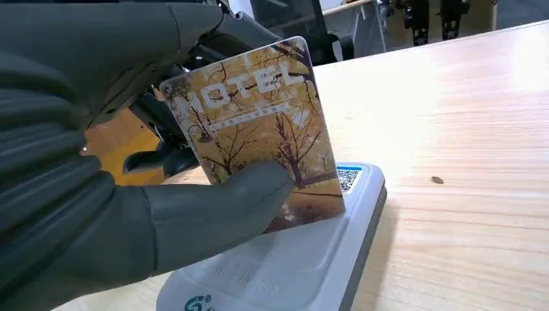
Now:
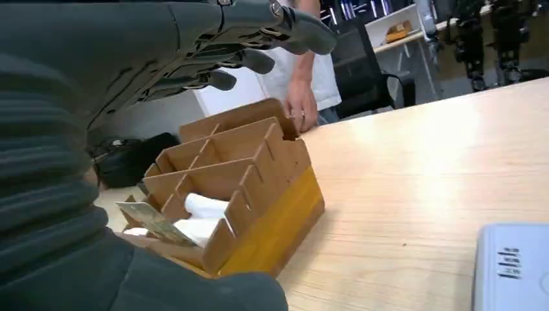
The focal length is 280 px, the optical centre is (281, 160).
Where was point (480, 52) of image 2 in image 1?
[425, 19]
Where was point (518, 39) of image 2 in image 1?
[459, 7]
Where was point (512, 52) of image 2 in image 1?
[454, 22]
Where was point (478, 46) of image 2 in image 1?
[425, 13]
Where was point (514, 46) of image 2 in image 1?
[456, 16]
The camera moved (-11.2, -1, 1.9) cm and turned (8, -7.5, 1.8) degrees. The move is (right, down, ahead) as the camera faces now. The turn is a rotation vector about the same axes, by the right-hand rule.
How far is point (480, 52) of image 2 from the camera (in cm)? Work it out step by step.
Match in image 1: (425, 19)
Lens distortion: small
Without the rotation = (425, 19) rotated by (-8, 7.5, -1.8) degrees = (460, 51)
Shift in x = 460 − 480 = -20 px
Pixels from centre = 460 − 281 = 179 px
Depth = (focal length × move right − pixels from centre × move ahead) ÷ shift = (280 × (-11.2) − 179 × 1.9) ÷ (-20) = (-3136 − 340.1) ÷ (-20) = -3476.1 ÷ (-20) = 173.8 cm
